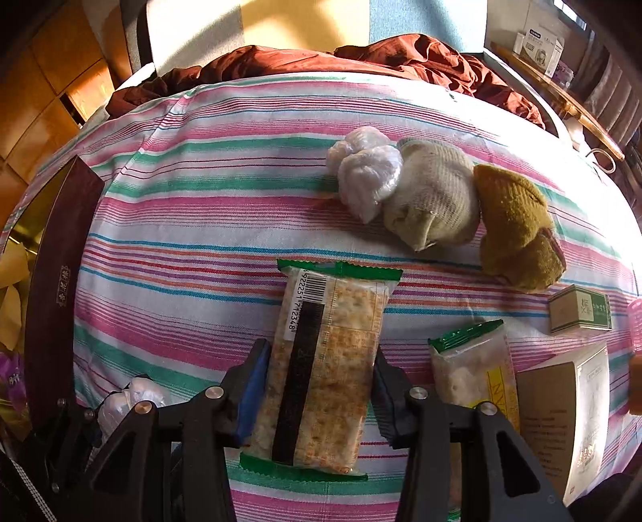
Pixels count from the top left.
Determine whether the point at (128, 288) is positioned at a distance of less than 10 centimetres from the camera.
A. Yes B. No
B. No
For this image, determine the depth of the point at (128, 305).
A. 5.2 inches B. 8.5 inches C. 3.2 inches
A. 5.2 inches
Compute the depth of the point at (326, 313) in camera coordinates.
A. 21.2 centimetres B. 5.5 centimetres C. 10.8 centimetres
C. 10.8 centimetres
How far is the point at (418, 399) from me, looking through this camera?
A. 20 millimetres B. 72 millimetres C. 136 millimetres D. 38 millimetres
B. 72 millimetres
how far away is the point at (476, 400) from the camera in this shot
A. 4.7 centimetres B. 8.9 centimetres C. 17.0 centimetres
B. 8.9 centimetres
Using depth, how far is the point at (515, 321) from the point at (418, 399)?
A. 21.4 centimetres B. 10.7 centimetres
B. 10.7 centimetres
